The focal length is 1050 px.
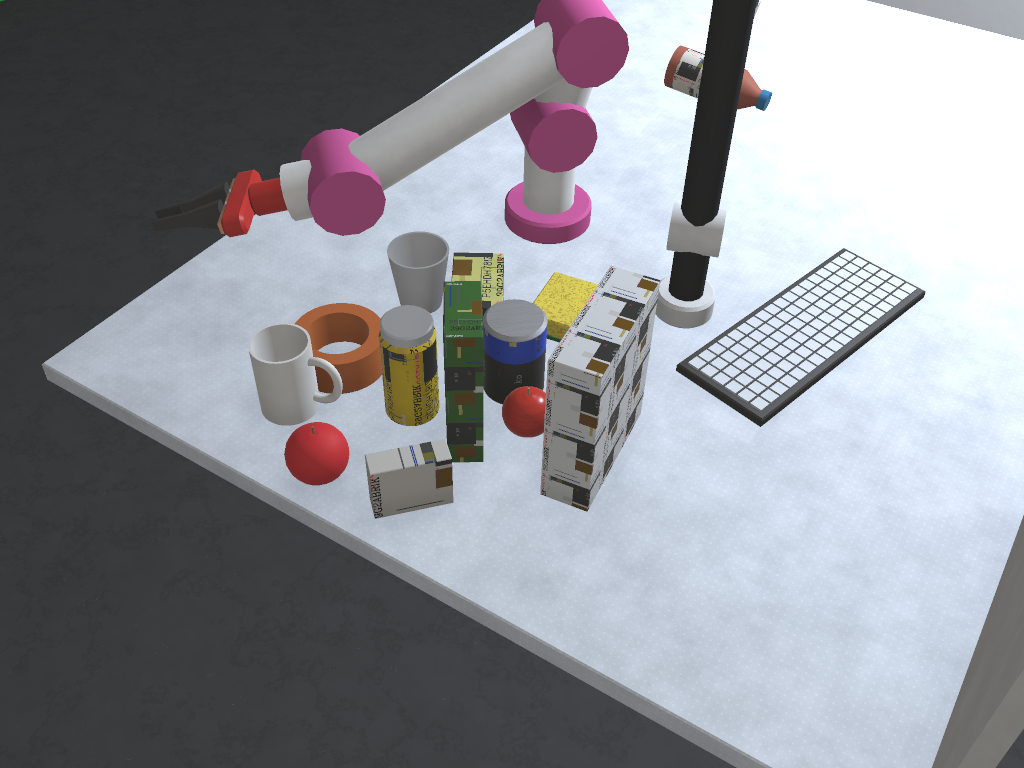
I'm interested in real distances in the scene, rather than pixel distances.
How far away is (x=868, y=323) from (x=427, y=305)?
0.566 meters

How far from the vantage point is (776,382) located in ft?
4.175

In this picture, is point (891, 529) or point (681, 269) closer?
point (891, 529)

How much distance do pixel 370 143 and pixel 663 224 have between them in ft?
1.494

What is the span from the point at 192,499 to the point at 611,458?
122.1 cm

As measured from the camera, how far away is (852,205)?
1.572 metres

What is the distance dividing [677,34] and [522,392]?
1059mm

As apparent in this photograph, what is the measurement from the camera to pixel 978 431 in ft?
4.065

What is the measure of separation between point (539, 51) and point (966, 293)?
660 mm

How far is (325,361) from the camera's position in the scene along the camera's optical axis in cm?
118.1

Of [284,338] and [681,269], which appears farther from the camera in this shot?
[681,269]

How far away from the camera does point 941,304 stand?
1407 millimetres

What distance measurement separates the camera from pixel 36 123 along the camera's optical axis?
314.6 cm

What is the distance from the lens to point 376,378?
50.42 inches

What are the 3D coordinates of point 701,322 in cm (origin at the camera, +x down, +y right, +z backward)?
(-7.9, 24.4, -135.8)

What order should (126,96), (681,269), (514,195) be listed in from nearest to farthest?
(681,269), (514,195), (126,96)

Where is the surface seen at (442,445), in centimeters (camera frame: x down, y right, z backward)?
(6.5, -7.3, -110.9)

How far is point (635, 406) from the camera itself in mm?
1204

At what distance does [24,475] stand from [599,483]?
148.7 cm

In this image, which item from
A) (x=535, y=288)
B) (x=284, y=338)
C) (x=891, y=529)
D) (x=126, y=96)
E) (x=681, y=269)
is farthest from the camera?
(x=126, y=96)

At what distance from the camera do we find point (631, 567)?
1089 millimetres

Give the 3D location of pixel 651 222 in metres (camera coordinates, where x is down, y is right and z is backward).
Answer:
(-0.235, 0.203, -1.531)

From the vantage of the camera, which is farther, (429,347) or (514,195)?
(514,195)
